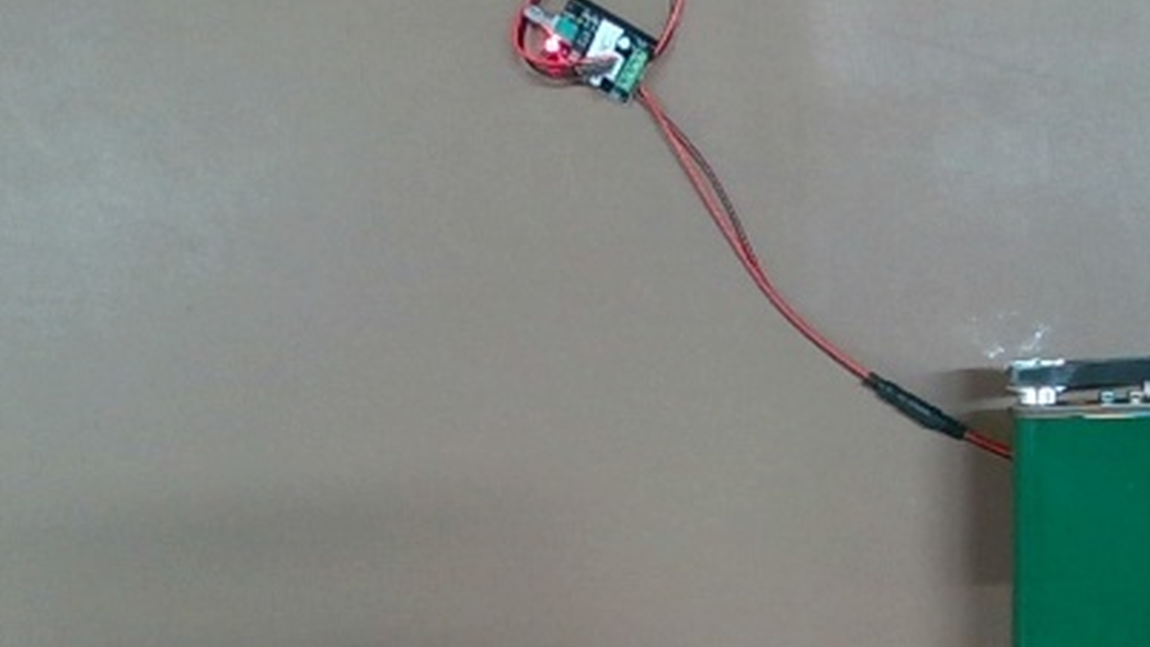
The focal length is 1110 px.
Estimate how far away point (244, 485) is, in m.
0.59
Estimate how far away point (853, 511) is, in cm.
60.0
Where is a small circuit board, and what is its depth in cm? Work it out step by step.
Location: (587, 30)
Opposite edges: (553, 21), (642, 73)
Span in the image = √((642 - 553)² + (73 - 21)²) = 103 px
Actual span ≈ 5.1 cm
Depth = focal length × actual span / span in the image = 1110 × 5.1 / 103 = 55.0 cm
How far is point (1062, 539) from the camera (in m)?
0.53
